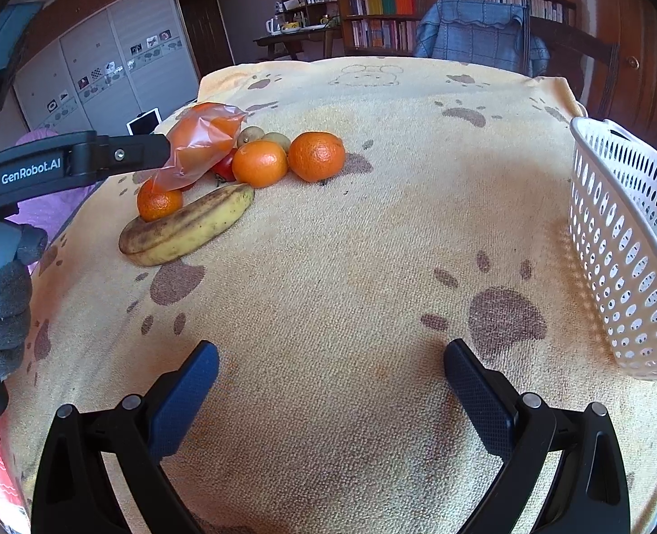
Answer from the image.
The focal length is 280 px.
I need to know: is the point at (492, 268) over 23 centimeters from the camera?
no
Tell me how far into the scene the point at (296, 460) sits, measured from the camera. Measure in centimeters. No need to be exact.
9 centimeters
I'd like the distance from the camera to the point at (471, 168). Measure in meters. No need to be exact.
0.18 meters
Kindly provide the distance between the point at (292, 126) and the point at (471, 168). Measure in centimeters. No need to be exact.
17 centimeters
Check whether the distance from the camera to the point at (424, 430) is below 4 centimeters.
no
